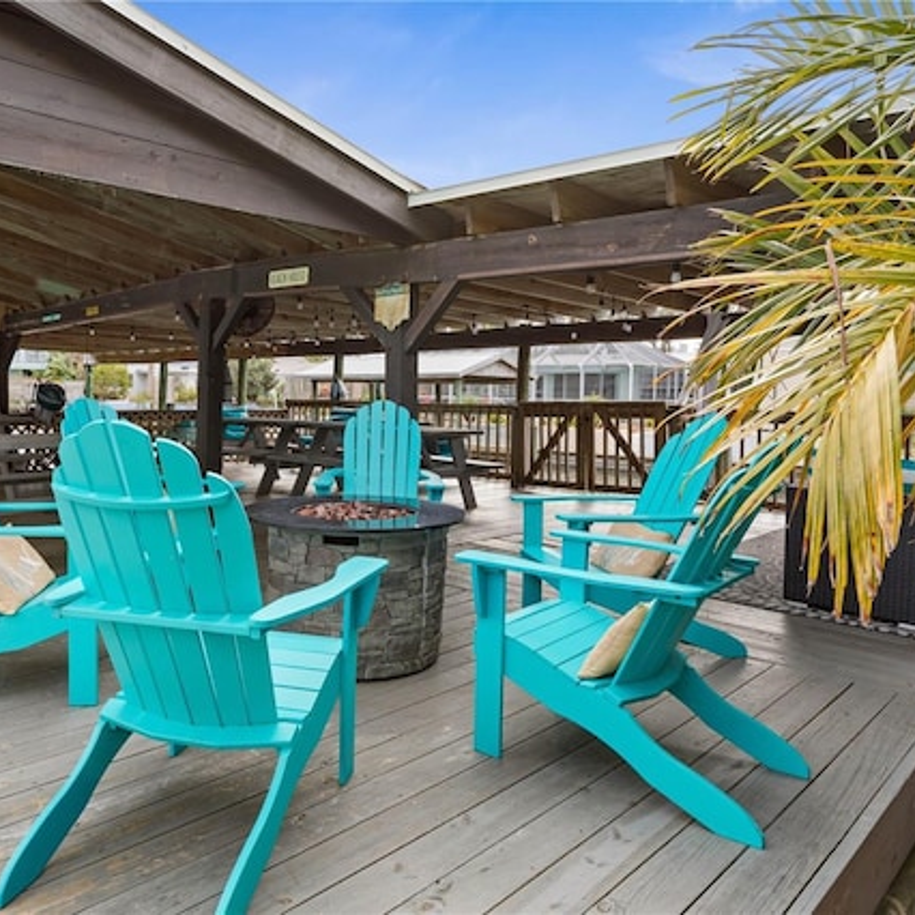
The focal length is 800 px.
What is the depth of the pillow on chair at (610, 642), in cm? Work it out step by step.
Edge pixels: (641, 602), (589, 681)
True size ≈ 23.2 cm
Apparent size = √((641 − 589)² + (681 − 602)²) = 95 px
Distance = focal length × true size ÷ apparent size = 800 × 23.2 ÷ 95 = 195.4 cm
